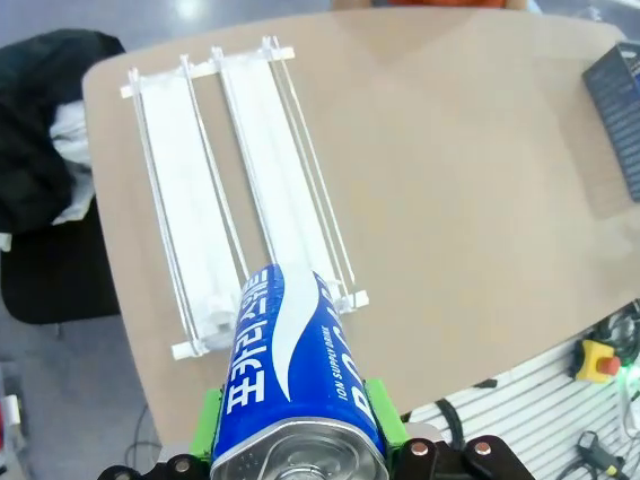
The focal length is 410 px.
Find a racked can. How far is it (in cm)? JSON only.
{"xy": [297, 465], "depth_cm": 10.4}
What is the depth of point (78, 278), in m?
0.935
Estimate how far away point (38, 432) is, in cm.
128.8
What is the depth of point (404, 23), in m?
0.540
